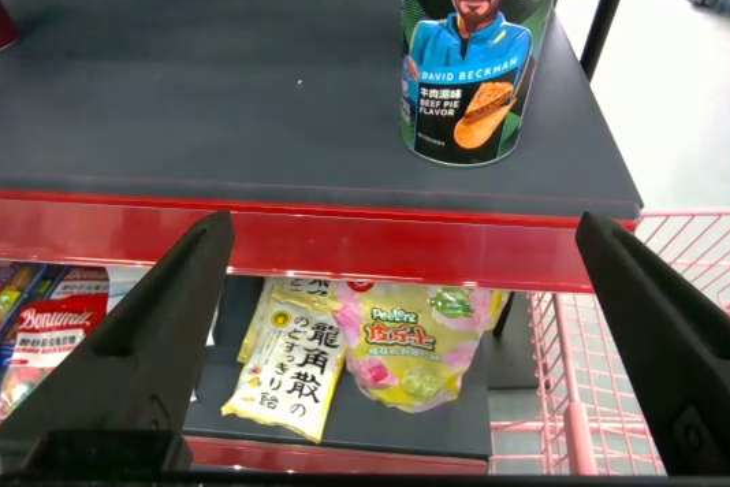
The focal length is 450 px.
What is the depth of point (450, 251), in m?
0.226
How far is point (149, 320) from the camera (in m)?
0.083
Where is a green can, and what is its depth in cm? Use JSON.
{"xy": [472, 33], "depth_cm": 18.6}
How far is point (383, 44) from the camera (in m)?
0.338
